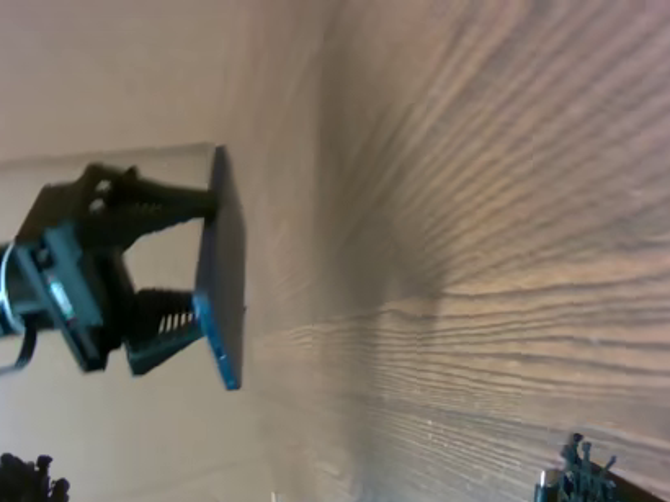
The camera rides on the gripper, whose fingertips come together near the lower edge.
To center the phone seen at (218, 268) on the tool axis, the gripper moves 4.8 centimeters left and 3.4 centimeters down.
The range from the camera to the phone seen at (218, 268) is 27.8 centimeters.
